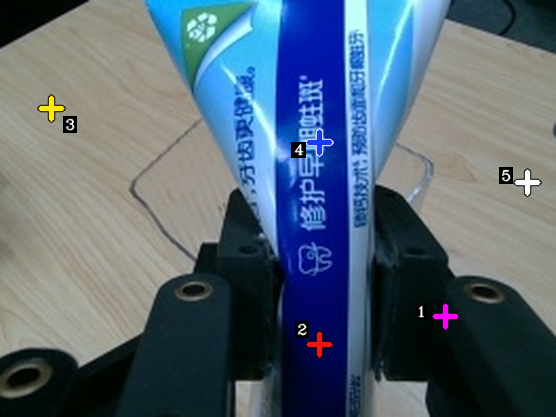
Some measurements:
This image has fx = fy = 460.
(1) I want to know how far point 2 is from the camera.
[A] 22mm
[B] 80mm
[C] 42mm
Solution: B
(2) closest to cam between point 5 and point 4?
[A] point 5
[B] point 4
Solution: B
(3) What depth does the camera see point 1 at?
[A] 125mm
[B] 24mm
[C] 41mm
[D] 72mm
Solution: D
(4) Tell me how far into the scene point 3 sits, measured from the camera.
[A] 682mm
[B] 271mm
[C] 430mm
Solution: C
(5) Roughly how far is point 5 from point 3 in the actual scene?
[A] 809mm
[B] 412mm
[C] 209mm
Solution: B
